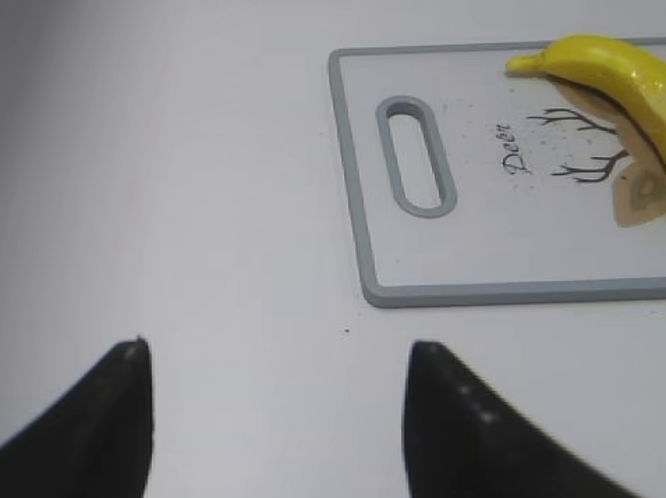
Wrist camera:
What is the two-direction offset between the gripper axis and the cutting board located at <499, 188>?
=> Go 146 millimetres to the right and 68 millimetres down.
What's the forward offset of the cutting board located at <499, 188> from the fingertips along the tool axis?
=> About 317 millimetres.
